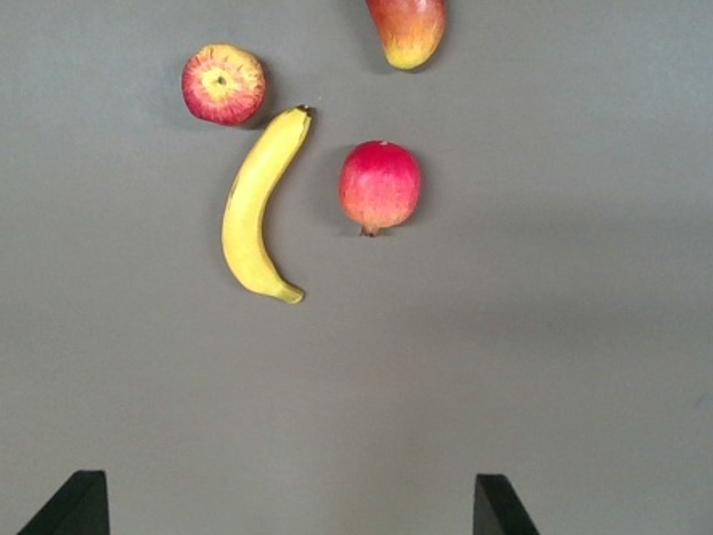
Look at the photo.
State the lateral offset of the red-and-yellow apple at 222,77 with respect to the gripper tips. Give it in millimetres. Left 83 millimetres
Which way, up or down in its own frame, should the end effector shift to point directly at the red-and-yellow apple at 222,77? Up
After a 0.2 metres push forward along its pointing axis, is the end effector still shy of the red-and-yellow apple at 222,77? Yep
